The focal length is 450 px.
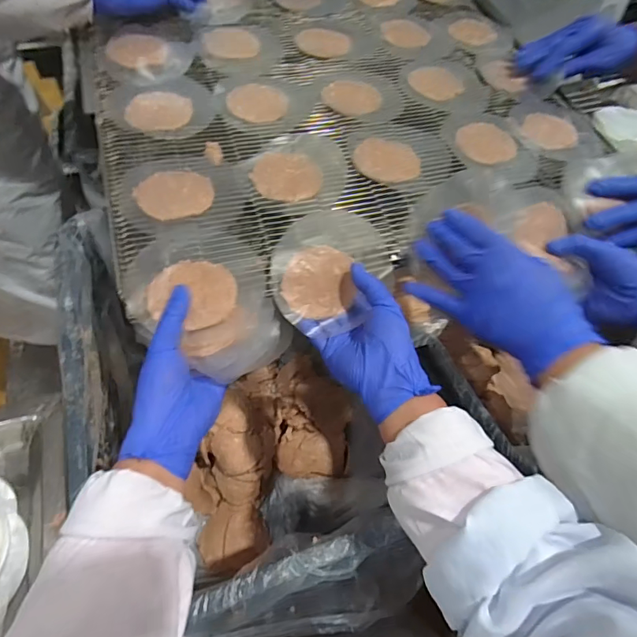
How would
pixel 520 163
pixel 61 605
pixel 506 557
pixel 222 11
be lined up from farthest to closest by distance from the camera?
pixel 222 11 → pixel 520 163 → pixel 506 557 → pixel 61 605

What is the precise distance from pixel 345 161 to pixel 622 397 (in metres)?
0.346

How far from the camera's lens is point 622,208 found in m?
0.473

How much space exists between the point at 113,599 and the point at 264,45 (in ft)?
2.084

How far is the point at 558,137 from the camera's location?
55.5 centimetres

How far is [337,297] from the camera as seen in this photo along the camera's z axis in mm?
440

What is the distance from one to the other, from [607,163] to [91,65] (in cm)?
61.8

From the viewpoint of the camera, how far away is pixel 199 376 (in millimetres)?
391

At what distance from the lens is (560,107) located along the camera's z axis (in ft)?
1.976

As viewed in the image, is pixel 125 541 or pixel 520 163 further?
pixel 520 163

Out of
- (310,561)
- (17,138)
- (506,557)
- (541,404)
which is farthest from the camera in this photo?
(17,138)

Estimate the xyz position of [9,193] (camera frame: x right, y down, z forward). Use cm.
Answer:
(-50.8, -20.5, 74.2)

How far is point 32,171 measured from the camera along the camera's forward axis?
2.508ft

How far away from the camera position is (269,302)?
1.382ft

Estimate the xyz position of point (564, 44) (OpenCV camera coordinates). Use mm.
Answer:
(326, -364, 595)

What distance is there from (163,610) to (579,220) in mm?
522

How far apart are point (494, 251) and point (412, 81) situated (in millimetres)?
337

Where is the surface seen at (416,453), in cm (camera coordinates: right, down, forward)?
(7.2, 9.8, 33.0)

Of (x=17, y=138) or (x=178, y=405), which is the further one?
(x=17, y=138)

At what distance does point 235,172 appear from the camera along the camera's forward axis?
0.479 m

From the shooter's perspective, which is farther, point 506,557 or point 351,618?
point 351,618

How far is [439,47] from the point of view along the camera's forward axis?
2.103 ft

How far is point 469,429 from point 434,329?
0.203 m
